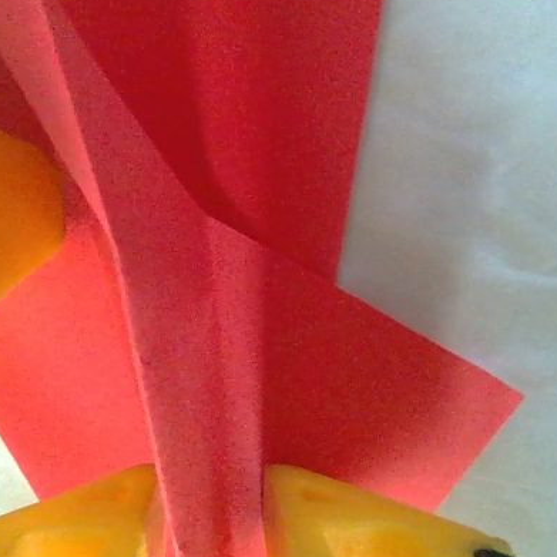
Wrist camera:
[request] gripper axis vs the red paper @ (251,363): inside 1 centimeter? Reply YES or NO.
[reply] NO
